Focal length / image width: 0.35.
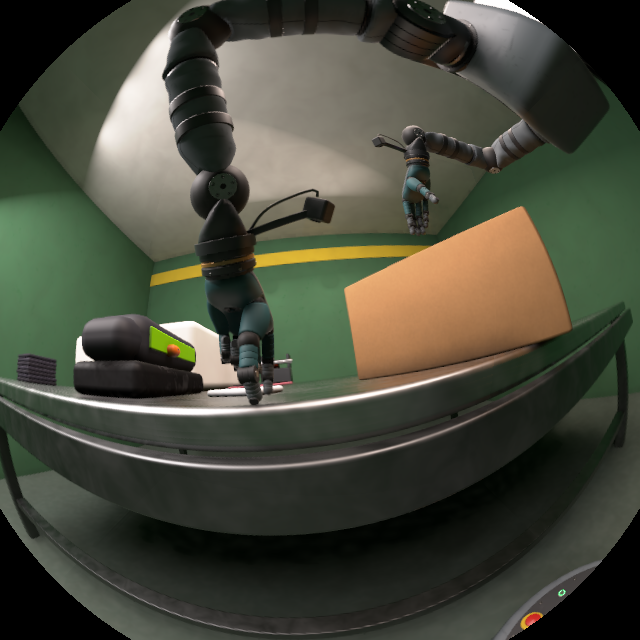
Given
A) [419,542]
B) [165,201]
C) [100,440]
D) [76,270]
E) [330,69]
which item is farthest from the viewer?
[165,201]

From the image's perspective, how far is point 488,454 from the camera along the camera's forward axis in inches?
6.19

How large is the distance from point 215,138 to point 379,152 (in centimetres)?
234.5

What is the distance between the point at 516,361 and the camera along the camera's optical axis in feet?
0.711

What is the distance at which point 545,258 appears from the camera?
0.689ft

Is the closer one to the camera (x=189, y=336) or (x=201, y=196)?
(x=201, y=196)

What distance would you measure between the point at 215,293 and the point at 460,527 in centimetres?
120.0

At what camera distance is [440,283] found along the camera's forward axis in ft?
1.166

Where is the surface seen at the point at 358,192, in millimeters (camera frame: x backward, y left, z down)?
(-2356, -461, -1527)

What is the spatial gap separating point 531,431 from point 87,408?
0.576 metres

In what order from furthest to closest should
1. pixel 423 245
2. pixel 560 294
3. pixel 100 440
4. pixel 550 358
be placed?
pixel 423 245, pixel 550 358, pixel 560 294, pixel 100 440

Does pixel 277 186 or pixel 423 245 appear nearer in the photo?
pixel 277 186

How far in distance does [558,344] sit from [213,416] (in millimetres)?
525

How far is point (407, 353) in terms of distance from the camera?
396 mm

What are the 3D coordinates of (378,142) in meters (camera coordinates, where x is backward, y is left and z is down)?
(-0.384, -0.133, -0.403)

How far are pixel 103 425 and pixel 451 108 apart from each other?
2.736 m

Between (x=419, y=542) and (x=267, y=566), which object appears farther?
(x=419, y=542)

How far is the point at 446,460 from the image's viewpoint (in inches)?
6.16

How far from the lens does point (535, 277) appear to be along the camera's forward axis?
22.6cm

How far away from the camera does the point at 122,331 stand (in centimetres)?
27.5

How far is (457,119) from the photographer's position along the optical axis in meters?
1.236

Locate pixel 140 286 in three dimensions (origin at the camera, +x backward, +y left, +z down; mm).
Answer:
(-2530, 2645, -494)

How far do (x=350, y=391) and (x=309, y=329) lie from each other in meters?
2.549
